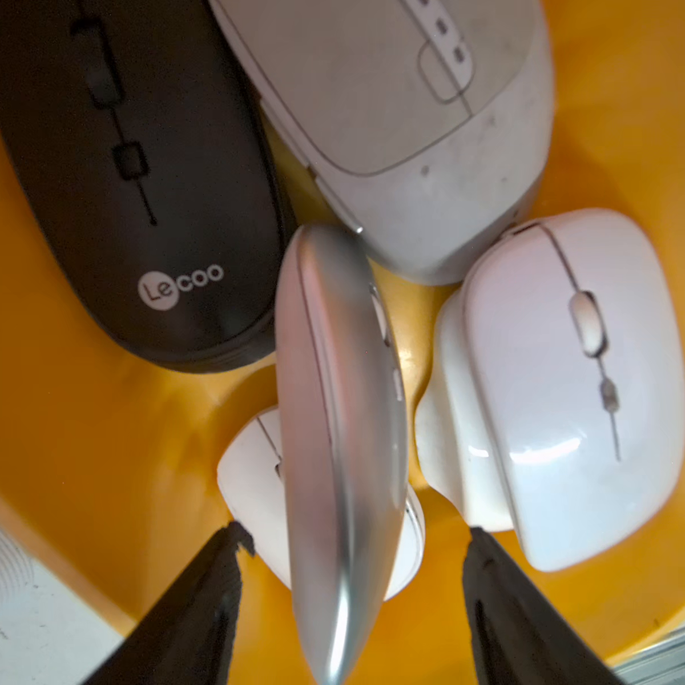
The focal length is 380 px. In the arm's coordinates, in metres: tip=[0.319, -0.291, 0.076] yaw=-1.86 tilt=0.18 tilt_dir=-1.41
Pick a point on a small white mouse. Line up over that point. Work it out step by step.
Small white mouse: at (250, 473)
Spot straight below the gripper: (350, 553)
Gap right in the image: about -0.028 m
Gap up in the image: about -0.007 m, ignoring height (the point only appears above the landing spot because of the viewpoint)
Image right, in the arm's axes = (cos(yaw), sin(yaw)) = (cos(-1.86), sin(-1.86)) = (-0.285, -0.958)
Image up, in the arm's axes = (-sin(yaw), cos(yaw)) = (0.958, -0.285)
Move = gap right * image right + gap up * image up = -0.028 * (-0.285, -0.958) + (-0.007) * (0.958, -0.285) = (0.001, 0.029) m
New position = tip + move = (0.319, -0.291) + (0.001, 0.029) = (0.320, -0.262) m
Distance to move = sqrt(0.001^2 + 0.029^2) = 0.029 m
Lined up to begin with (within 0.02 m)? 0.029 >= 0.02, so no
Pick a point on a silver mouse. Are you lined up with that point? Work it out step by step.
Silver mouse: at (334, 414)
Spot straight below the gripper: (350, 553)
Gap right in the image: about -0.003 m
Gap up in the image: about 0.038 m
Image right, in the arm's axes = (cos(yaw), sin(yaw)) = (cos(-1.86), sin(-1.86)) = (-0.285, -0.958)
Image up, in the arm's axes = (-sin(yaw), cos(yaw)) = (0.958, -0.285)
Move = gap right * image right + gap up * image up = -0.003 * (-0.285, -0.958) + 0.038 * (0.958, -0.285) = (0.037, -0.008) m
New position = tip + move = (0.319, -0.291) + (0.037, -0.008) = (0.356, -0.299) m
Distance to move = sqrt(0.037^2 + (-0.008)^2) = 0.038 m
Lined up (within 0.02 m)? 0.038 >= 0.02, so no
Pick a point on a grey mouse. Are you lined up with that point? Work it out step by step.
Grey mouse: at (394, 90)
Spot straight below the gripper: (350, 553)
Gap right in the image: about 0.013 m
Gap up in the image: about 0.097 m
Image right, in the arm's axes = (cos(yaw), sin(yaw)) = (cos(-1.86), sin(-1.86)) = (-0.285, -0.958)
Image up, in the arm's axes = (-sin(yaw), cos(yaw)) = (0.958, -0.285)
Move = gap right * image right + gap up * image up = 0.013 * (-0.285, -0.958) + 0.097 * (0.958, -0.285) = (0.089, -0.040) m
New position = tip + move = (0.319, -0.291) + (0.089, -0.040) = (0.408, -0.331) m
Distance to move = sqrt(0.089^2 + (-0.040)^2) = 0.098 m
Lined up (within 0.02 m)? 0.098 >= 0.02, so no
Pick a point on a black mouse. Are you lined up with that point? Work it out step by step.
Black mouse: at (133, 179)
Spot straight below the gripper: (350, 553)
Gap right in the image: about -0.044 m
Gap up in the image: about 0.081 m
Image right, in the arm's axes = (cos(yaw), sin(yaw)) = (cos(-1.86), sin(-1.86)) = (-0.285, -0.958)
Image up, in the arm's axes = (-sin(yaw), cos(yaw)) = (0.958, -0.285)
Move = gap right * image right + gap up * image up = -0.044 * (-0.285, -0.958) + 0.081 * (0.958, -0.285) = (0.090, 0.019) m
New position = tip + move = (0.319, -0.291) + (0.090, 0.019) = (0.409, -0.272) m
Distance to move = sqrt(0.090^2 + 0.019^2) = 0.092 m
Lined up (within 0.02 m)? 0.092 >= 0.02, so no
